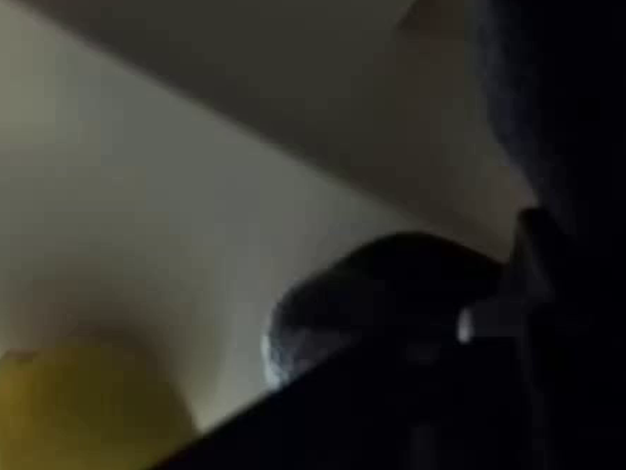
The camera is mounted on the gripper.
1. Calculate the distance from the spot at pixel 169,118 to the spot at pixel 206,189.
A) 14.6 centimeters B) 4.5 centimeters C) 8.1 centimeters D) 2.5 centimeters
D
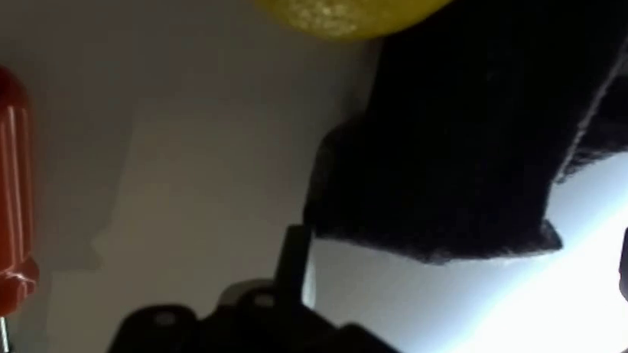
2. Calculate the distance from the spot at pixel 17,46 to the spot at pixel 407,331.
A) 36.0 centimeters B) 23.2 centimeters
B
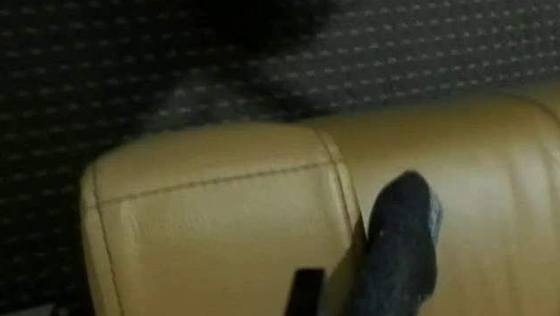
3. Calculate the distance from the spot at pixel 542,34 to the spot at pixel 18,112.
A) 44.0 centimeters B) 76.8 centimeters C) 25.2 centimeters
B
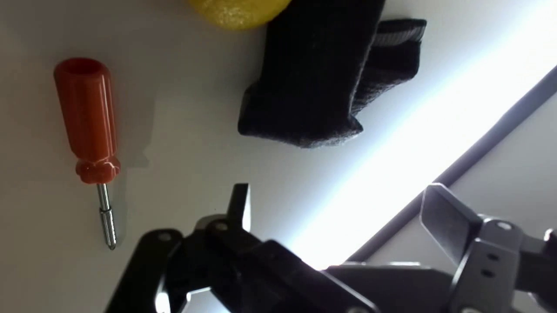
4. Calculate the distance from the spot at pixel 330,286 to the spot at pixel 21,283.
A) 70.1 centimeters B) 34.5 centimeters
B
